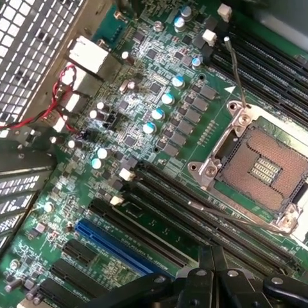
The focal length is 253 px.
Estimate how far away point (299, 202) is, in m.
0.190
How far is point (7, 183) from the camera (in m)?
0.163
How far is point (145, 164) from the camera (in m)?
0.188
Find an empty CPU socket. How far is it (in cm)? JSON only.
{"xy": [265, 168], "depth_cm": 19.5}
